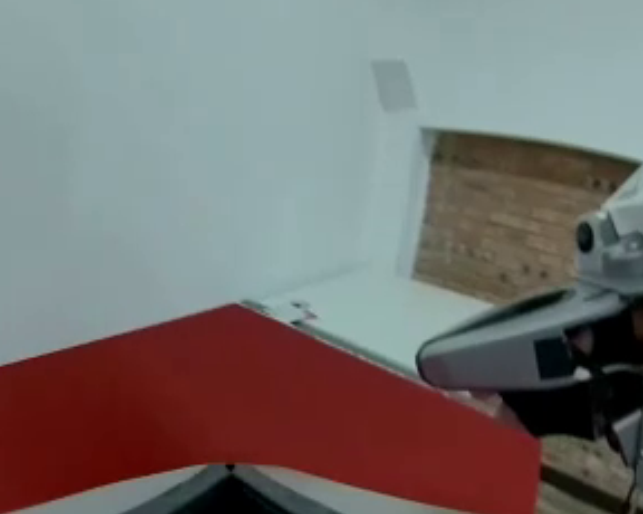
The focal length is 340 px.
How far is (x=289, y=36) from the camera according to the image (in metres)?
0.94

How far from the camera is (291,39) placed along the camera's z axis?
947mm

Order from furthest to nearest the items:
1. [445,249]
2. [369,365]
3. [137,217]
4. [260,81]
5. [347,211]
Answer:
[445,249], [347,211], [260,81], [369,365], [137,217]

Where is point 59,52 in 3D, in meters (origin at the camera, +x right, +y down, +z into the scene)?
(-0.419, -0.376, 0.429)

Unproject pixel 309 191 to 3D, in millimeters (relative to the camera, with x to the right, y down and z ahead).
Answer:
(-38, -226, 1173)

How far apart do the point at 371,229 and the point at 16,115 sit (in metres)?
1.46

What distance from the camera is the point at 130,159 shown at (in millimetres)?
597

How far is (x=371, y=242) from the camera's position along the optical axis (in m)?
1.67

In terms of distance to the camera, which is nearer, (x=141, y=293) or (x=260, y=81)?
(x=141, y=293)

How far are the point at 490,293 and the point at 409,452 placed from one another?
1.35m

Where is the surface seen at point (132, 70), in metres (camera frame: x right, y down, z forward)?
(-0.345, -0.383, 0.561)

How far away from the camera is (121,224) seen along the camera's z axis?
607mm

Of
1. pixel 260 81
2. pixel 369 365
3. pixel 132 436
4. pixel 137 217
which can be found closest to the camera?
pixel 132 436

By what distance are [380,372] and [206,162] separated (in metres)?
0.63

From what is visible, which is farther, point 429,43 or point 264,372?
point 429,43

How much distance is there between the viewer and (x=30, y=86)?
1.311 feet

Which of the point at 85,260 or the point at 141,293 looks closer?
the point at 85,260

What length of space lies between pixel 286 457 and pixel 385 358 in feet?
1.39

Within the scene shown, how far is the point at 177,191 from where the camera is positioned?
2.343ft

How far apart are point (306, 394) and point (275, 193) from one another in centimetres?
63.1

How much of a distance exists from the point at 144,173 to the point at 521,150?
158.7cm

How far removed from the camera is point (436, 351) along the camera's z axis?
178 mm

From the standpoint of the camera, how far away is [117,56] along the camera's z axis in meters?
0.53
